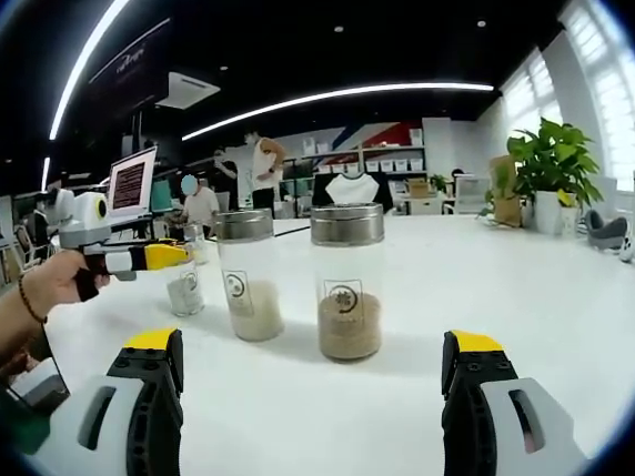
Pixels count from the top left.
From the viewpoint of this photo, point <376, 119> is 454 centimeters away.
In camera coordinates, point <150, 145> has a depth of 150 centimeters.
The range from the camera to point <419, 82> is 271 centimeters.
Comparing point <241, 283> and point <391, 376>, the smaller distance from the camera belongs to point <391, 376>.
